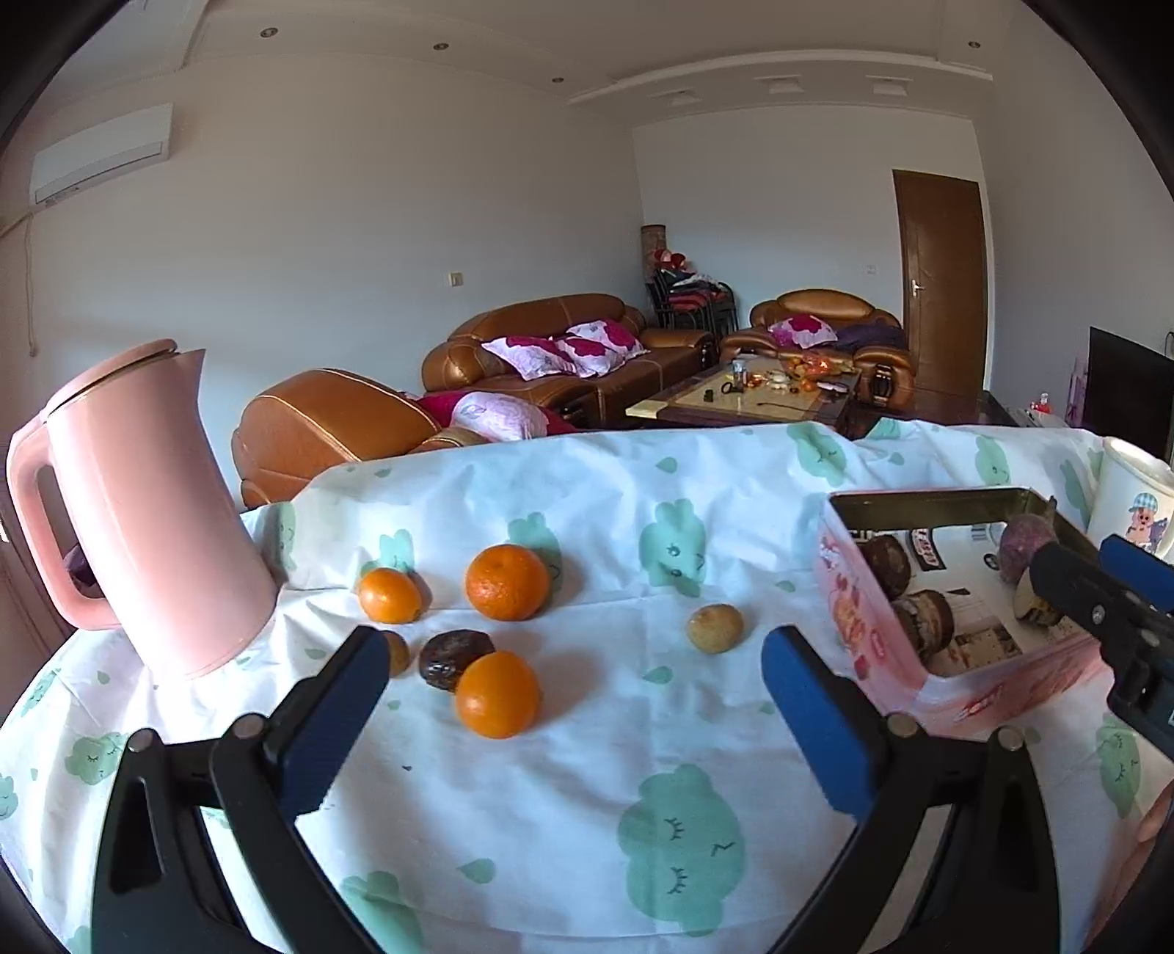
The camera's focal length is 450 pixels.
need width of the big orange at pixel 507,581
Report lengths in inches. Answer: 1.9 inches, roughly.
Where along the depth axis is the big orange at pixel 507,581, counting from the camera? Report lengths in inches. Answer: Depth: 9.4 inches.
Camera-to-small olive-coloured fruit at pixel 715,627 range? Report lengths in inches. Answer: Maybe 8.0 inches.
